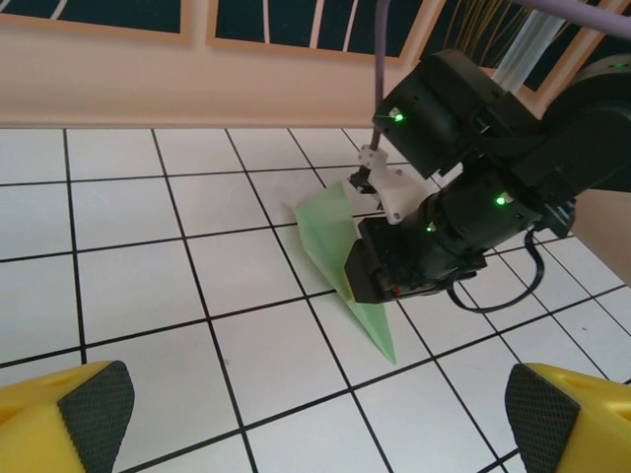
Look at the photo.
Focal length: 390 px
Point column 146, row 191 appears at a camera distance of 43.6 cm.
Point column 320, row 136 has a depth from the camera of 62.1 cm.
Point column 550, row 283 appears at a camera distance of 52.4 cm.
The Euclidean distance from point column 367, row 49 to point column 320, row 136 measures 15.2 cm.
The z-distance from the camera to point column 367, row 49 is 60.6 cm.
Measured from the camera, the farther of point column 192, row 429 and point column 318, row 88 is point column 318, row 88.
